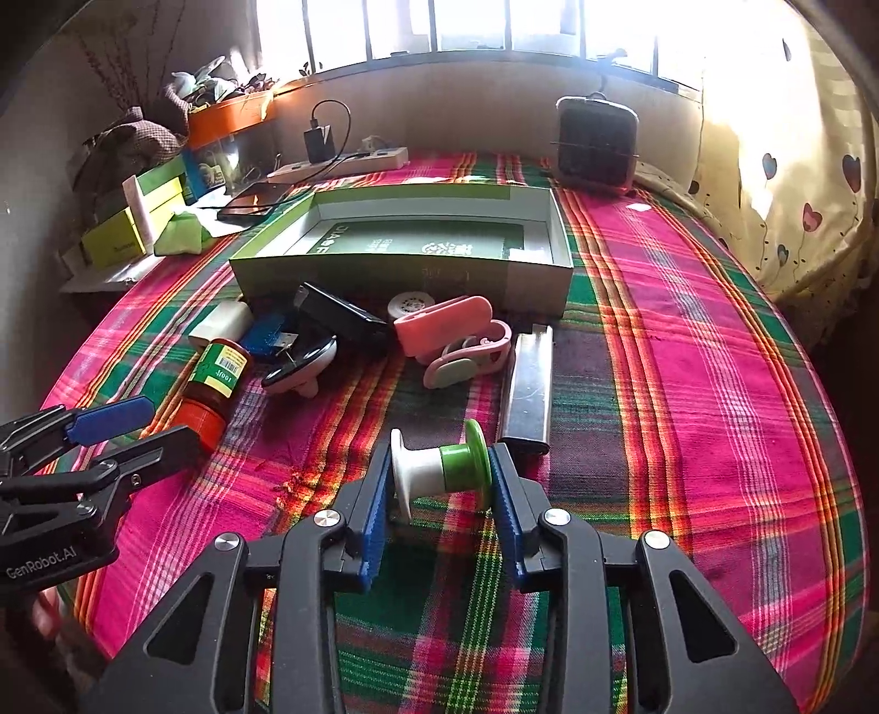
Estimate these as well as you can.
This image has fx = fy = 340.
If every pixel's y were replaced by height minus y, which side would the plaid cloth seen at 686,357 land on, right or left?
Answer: right
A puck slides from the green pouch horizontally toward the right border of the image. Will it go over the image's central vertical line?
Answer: yes
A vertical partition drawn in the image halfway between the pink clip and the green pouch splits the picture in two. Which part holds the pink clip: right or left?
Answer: right
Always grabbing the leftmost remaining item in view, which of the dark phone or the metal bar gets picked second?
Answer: the metal bar
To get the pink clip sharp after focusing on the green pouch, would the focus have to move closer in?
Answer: yes
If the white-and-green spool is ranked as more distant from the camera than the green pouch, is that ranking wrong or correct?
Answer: wrong
